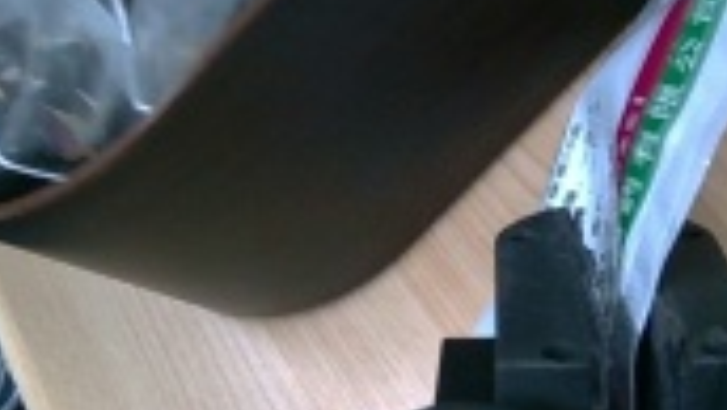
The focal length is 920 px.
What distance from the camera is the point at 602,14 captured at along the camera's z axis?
0.494 ft

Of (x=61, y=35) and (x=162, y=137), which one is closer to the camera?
(x=162, y=137)

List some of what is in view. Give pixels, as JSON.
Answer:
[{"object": "white sachet", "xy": [686, 69]}]

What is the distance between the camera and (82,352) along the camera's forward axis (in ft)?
0.670

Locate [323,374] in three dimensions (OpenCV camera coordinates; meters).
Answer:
(-0.006, 0.031, 0.170)

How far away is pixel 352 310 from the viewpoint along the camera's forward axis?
171mm

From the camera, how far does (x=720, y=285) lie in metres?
0.082

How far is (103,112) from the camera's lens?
14.2cm

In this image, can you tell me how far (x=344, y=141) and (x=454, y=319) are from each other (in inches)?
1.60

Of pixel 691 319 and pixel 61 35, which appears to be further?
pixel 61 35

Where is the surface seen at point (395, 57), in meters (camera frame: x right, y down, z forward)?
(0.005, -0.021, 0.132)

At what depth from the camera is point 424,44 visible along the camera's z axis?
0.436 feet

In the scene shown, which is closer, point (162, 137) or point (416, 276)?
point (162, 137)

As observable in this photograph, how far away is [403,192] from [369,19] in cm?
3.9

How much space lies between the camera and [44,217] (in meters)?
0.127

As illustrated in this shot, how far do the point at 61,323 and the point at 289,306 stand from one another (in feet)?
0.211

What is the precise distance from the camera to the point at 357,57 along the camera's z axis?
0.128m

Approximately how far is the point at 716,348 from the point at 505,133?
0.092 metres
